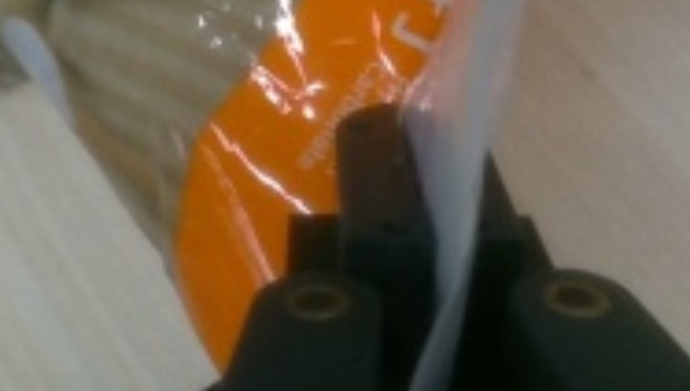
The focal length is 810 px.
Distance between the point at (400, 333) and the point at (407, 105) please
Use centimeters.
About 3.7 cm
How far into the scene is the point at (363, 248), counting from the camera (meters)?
About 0.081 m
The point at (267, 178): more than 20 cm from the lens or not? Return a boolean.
False
